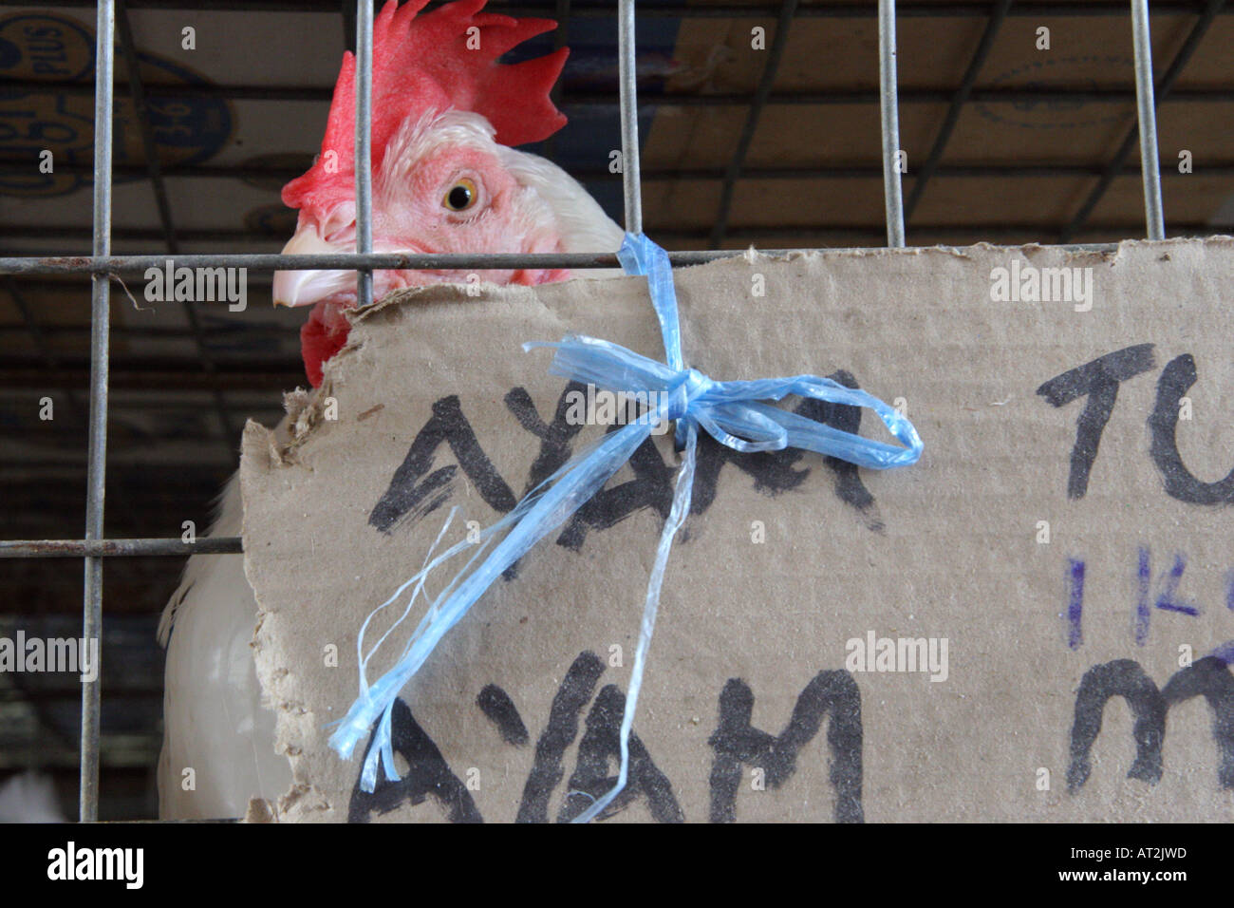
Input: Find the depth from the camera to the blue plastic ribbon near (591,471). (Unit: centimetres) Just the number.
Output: 45.2
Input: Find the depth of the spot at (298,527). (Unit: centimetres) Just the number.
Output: 45.8
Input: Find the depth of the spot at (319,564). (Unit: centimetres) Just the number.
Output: 45.6
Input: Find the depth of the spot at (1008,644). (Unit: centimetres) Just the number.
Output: 45.1
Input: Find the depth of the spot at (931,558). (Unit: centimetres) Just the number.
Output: 45.5
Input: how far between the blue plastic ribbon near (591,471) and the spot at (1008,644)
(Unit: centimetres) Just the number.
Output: 13.3
